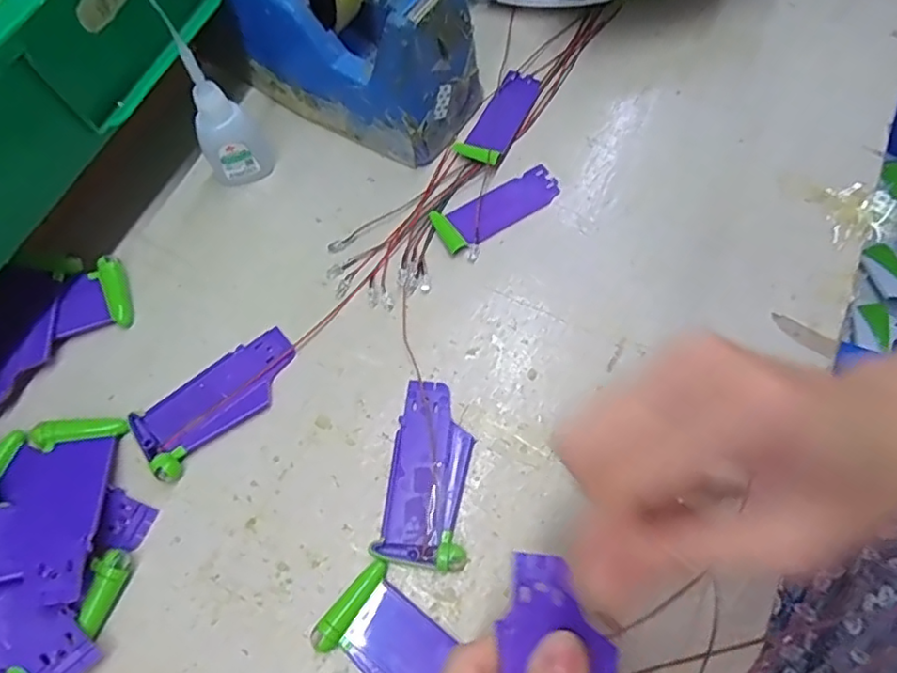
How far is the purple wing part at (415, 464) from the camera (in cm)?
29.9
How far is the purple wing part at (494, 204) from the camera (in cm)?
36.1
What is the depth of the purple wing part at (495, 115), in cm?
38.8
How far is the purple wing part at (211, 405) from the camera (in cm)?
31.8
